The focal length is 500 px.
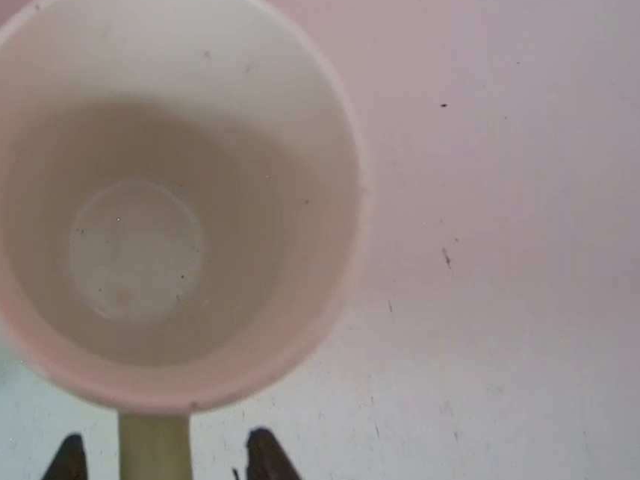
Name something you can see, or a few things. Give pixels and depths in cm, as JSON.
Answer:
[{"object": "white table", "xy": [556, 192], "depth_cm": 25.9}]

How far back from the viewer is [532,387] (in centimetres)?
23.6

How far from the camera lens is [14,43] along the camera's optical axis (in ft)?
0.280

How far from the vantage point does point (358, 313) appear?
21.4 centimetres

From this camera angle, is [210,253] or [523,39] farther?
[523,39]

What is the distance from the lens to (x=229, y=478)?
185 millimetres

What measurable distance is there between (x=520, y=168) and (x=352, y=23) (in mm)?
94

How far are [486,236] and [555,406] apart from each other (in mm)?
64

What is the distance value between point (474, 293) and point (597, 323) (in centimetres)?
5.3

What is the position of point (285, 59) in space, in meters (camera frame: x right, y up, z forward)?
(-0.008, 0.037, 0.111)

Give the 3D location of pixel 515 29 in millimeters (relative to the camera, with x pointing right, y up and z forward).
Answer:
(89, 96, 271)

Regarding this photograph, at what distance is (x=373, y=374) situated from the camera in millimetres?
212

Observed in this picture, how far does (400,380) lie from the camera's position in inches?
8.49

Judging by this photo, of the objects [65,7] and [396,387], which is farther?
[396,387]

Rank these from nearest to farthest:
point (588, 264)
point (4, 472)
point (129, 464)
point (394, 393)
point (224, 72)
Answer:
1. point (129, 464)
2. point (224, 72)
3. point (4, 472)
4. point (394, 393)
5. point (588, 264)

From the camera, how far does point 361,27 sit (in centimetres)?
23.9

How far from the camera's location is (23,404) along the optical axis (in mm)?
160
